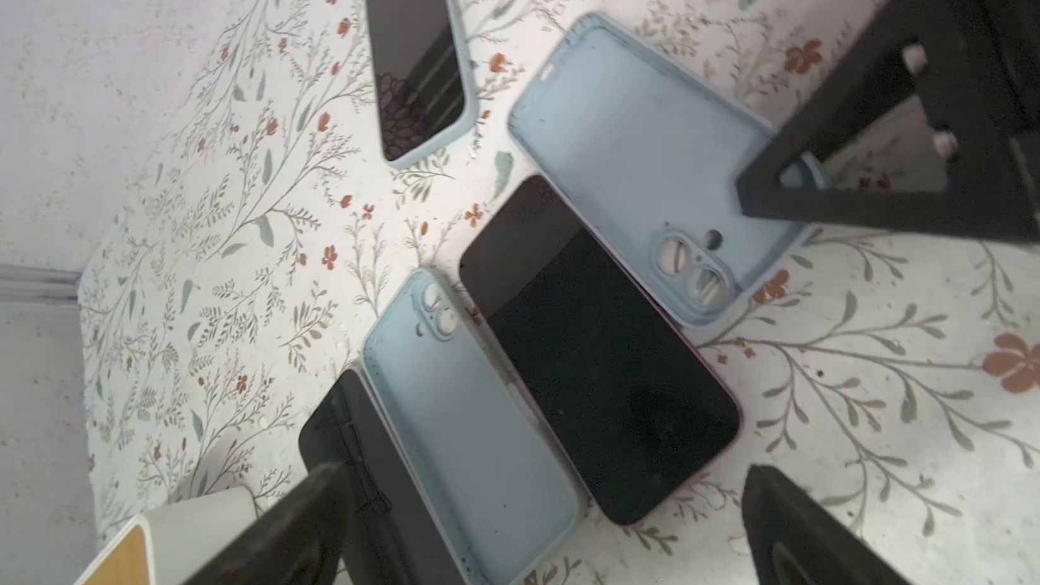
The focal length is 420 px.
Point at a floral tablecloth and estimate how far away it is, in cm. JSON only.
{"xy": [893, 397], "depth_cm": 14.3}
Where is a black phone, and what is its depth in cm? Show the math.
Position in the image: (597, 358)
Edge pixels: (483, 230), (689, 479)
Apparent span = sqrt((689 - 483)^2 + (479 - 230)^2) = 323 px
Physical span ≈ 14.5 cm
Depth = focal length * physical span / apparent span = 420 * 14.5 / 323 = 18.9 cm
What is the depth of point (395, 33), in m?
0.290
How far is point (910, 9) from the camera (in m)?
0.102
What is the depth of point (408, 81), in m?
0.274
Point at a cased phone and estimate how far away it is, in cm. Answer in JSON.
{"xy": [419, 48], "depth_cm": 27.5}
